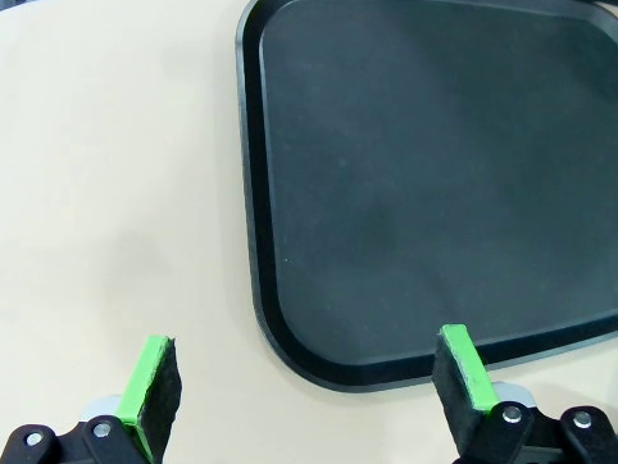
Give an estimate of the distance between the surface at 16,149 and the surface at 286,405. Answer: 22.8 cm
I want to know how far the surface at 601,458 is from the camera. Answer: 7.4 cm
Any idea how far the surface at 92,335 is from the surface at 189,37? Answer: 19.3 cm
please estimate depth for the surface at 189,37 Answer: 27.4 cm
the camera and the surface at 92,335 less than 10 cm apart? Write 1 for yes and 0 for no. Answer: 0
